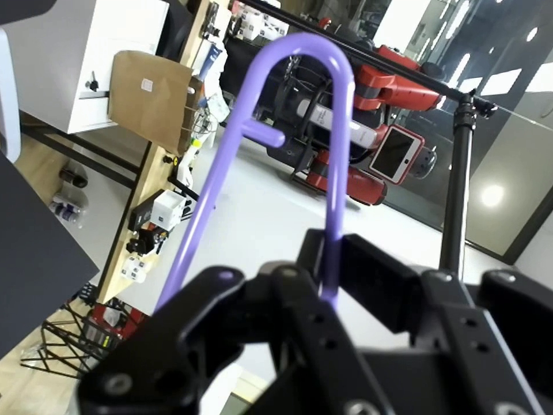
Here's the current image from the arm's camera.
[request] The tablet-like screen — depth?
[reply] The tablet-like screen appears at a camera distance of 2.23 m.
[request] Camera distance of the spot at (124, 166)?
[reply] From the viewpoint of this photo, the spot at (124, 166) is 2.00 m away.
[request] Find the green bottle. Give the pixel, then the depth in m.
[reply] There isn't a green bottle in this view.
